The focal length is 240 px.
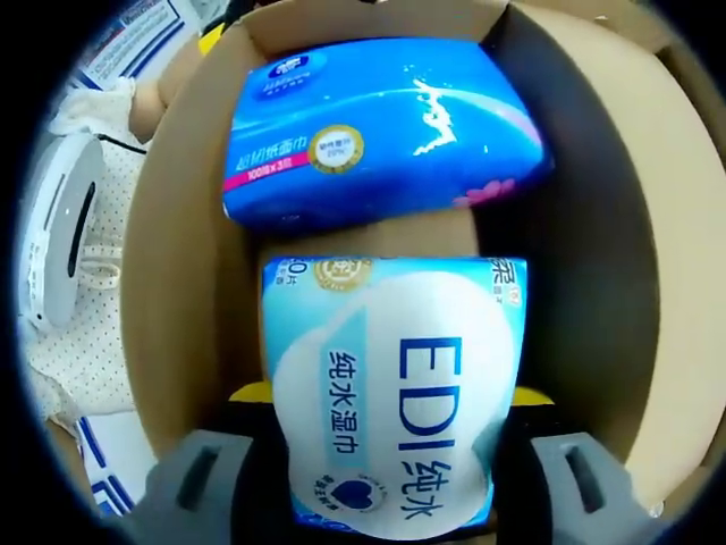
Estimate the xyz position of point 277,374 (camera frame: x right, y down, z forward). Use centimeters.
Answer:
(-3.2, 2.9, 6.3)

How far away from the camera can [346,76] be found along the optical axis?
0.228ft

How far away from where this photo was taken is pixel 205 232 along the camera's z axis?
7.8 centimetres

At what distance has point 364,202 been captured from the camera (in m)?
0.092

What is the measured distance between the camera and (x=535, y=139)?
0.229 feet

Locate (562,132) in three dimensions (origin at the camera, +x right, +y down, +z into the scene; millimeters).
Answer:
(73, -59, 63)

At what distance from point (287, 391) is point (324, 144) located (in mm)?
79

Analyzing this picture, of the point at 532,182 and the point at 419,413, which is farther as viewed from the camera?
the point at 532,182

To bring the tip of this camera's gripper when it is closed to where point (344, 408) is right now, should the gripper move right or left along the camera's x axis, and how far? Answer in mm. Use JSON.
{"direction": "left", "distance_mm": 22}

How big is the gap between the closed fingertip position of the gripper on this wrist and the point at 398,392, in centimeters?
7.0

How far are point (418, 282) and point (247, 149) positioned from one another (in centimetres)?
7.9

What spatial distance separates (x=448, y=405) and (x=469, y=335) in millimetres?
22

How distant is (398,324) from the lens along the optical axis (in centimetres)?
6.5

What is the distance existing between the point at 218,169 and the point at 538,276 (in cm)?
15.7

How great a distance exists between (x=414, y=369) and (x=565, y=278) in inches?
2.87

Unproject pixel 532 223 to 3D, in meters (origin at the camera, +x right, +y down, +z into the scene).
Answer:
(0.074, -0.026, 0.099)

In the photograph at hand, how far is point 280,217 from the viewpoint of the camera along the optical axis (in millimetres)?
87

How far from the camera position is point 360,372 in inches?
2.47

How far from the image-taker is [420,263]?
69 millimetres

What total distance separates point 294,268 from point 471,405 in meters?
0.069

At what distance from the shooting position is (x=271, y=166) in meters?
0.070

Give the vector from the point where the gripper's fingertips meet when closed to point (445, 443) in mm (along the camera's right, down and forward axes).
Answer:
(8, -4, -69)
